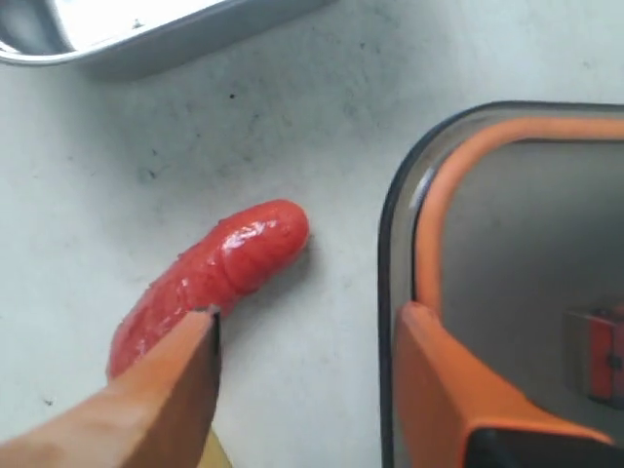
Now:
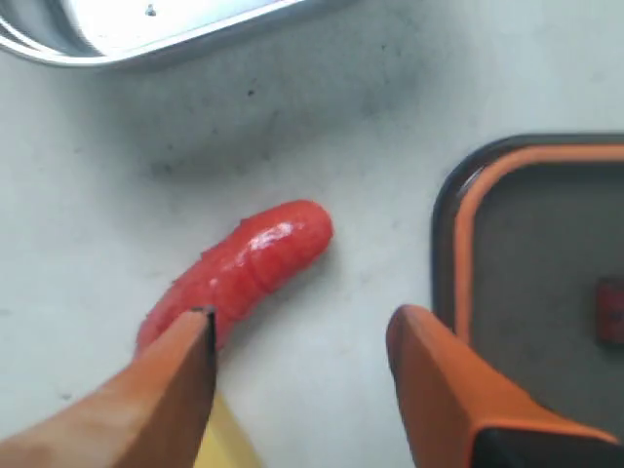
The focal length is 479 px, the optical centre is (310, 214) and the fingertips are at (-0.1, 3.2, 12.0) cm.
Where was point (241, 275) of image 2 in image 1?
[212, 275]
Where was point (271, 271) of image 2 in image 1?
[242, 270]
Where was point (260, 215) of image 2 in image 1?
[237, 215]
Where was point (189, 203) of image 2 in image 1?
[171, 207]
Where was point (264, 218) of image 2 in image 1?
[239, 218]
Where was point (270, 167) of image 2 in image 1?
[251, 169]
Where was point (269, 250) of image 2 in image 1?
[240, 248]
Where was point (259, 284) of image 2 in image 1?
[230, 284]
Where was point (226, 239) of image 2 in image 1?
[203, 239]
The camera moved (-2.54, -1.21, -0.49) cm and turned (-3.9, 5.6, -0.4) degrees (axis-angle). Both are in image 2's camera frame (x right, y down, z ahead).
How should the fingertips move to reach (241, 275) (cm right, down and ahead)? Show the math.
In image 1: (212, 275)
Lens distortion: small
Corrected for the turn = (212, 275) rotated by (3.9, -5.6, 0.4) degrees = (163, 242)
Disparity in x = 163 − 241 = -78 px
Pixels from centre = 163 − 310 = -147 px
Depth = (focal length × move right − pixels from centre × move ahead) / disparity = (479 × (-2.54) − (-147) × (-0.49)) / (-78) = (-1216.66 − 72.03) / (-78) = -1288.69 / (-78) = 16.5 cm
Right of the camera = (x − centre x) × depth / focal length = (241 − 310) × 16.5 / 479 = -2.4 cm
Down from the camera = (y − centre y) × depth / focal length = (275 − 214) × 16.5 / 479 = 2.1 cm
Offset = (right, down, depth) − fingertips = (-2.4, 2.1, 16.5) − (-0.1, 3.2, 12.0) = (-2.3, -1.1, 4.5) cm
Between the fingers? no
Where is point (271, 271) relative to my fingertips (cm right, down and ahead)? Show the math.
In image 1: (242, 270)
Lens distortion: small
Corrected for the turn = (242, 270) rotated by (3.9, -5.6, 0.4) degrees = (194, 237)
Disparity in x = 194 − 271 = -77 px
Pixels from centre = 194 − 310 = -116 px
Depth = (focal length × move right − pixels from centre × move ahead) / disparity = (479 × (-2.54) − (-116) × (-0.49)) / (-77) = (-1216.66 − 56.84) / (-77) = -1273.5 / (-77) = 16.5 cm
Right of the camera = (x − centre x) × depth / focal length = (271 − 310) × 16.5 / 479 = -1.3 cm
Down from the camera = (y − centre y) × depth / focal length = (271 − 214) × 16.5 / 479 = 2.0 cm
Offset = (right, down, depth) − fingertips = (-1.3, 2.0, 16.5) − (-0.1, 3.2, 12.0) = (-1.2, -1.2, 4.5) cm
Between the fingers? no
